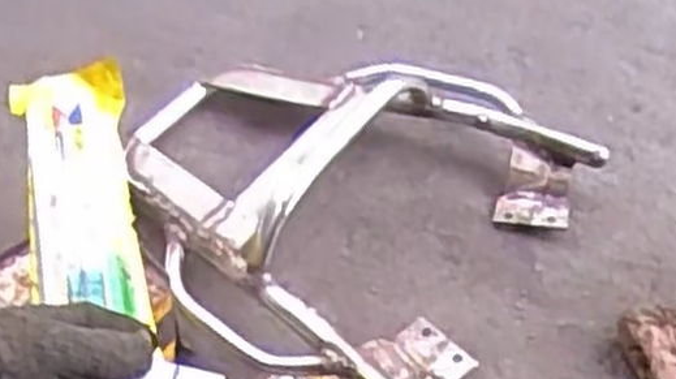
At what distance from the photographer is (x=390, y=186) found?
98.1 centimetres

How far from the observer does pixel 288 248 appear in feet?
3.024

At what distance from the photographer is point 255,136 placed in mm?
1009

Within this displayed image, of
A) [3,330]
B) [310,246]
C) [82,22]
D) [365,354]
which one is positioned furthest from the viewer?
[82,22]

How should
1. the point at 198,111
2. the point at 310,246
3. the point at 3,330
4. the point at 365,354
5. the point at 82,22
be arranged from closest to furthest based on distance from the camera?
1. the point at 3,330
2. the point at 365,354
3. the point at 310,246
4. the point at 198,111
5. the point at 82,22

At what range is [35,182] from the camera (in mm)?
820

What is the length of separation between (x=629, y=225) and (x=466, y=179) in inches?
6.39

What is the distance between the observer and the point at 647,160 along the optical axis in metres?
1.005

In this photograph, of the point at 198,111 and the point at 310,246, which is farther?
the point at 198,111

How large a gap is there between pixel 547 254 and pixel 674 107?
0.243m

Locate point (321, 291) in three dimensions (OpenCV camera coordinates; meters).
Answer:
(-0.014, 0.088, 0.898)

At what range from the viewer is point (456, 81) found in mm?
1032

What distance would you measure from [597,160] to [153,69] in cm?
46.4

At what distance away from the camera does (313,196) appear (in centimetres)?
97.5

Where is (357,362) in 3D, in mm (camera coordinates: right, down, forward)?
(15, 132, 792)

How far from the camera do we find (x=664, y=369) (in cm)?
81.3

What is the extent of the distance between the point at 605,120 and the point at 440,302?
271 millimetres

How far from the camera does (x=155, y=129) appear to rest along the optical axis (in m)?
1.064

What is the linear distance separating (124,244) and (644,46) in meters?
0.646

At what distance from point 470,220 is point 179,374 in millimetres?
447

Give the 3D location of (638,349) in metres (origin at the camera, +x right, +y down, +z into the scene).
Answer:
(0.244, 0.130, 0.831)

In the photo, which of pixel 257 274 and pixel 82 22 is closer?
pixel 257 274

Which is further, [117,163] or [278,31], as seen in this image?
[278,31]
